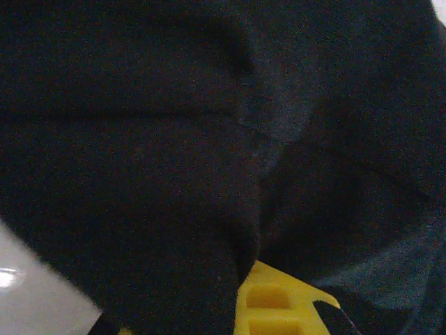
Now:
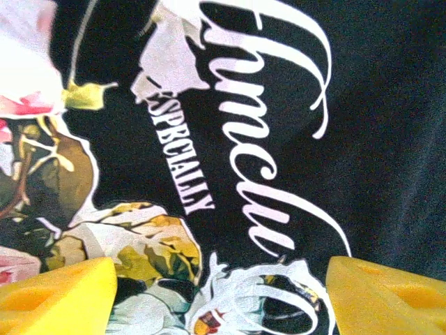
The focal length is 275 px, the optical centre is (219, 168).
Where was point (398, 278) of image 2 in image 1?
on the gripper
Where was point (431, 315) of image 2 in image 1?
on the gripper
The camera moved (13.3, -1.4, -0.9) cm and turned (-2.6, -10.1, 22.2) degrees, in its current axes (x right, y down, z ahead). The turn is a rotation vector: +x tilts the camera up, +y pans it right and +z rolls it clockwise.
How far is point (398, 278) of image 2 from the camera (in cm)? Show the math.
Same point in image 1: it moves with the camera, so can't triangulate
Depth by eye ≈ 7.2 cm
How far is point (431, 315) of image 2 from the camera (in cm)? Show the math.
Same point in image 1: it moves with the camera, so can't triangulate
Depth by eye ≈ 5.8 cm
